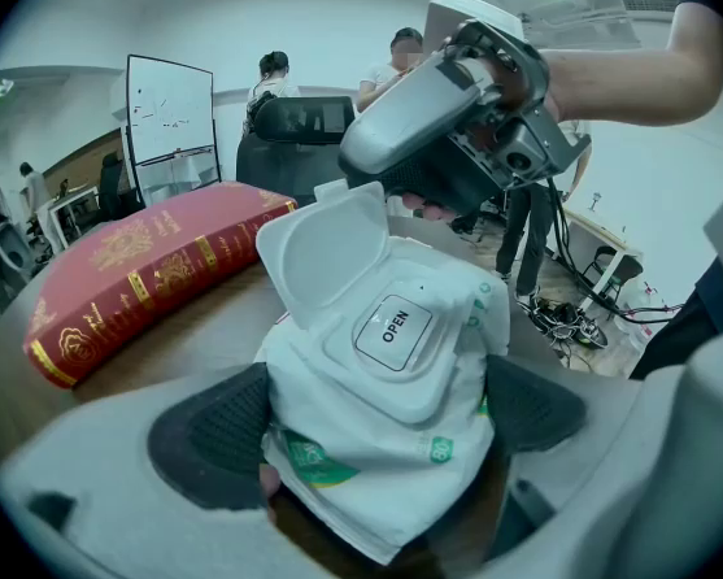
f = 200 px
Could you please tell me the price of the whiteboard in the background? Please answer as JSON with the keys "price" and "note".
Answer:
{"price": null, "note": "The price of the whiteboard can't be told from the photo."}
Quick one: depth of the wet wipes pack at pixel x=392, y=370 (centimetres)?
Answer:
8.5 cm
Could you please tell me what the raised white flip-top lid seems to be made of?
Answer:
The lid seems to be made of plastic.
The spot at x=461, y=155 closer than 29 cm to the lens?
Answer:
yes
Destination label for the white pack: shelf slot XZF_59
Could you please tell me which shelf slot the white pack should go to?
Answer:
The white pack should go to shelf slot XZF_59.
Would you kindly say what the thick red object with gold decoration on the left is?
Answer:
It appears to be a thick hardcover book.
what's the real distance the wet wipes pack at pixel x=392, y=370 to the spot at x=287, y=166
Give it in centimetres.
Answer:
71.4 cm
